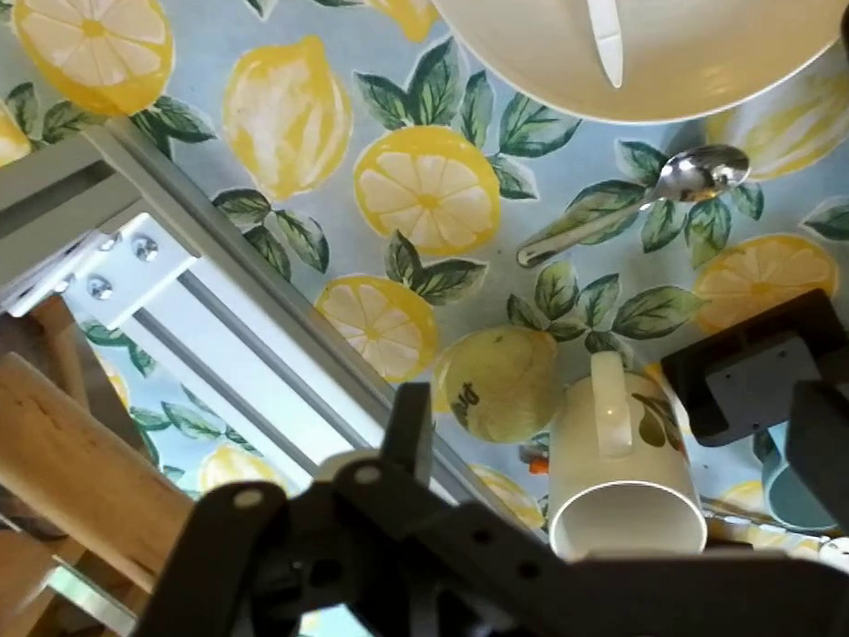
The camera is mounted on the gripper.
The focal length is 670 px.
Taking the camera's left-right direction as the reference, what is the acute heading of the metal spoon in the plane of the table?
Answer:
38°
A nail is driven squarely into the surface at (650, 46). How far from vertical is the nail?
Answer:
24°
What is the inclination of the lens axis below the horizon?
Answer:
58°
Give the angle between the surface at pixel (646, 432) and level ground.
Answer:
89°
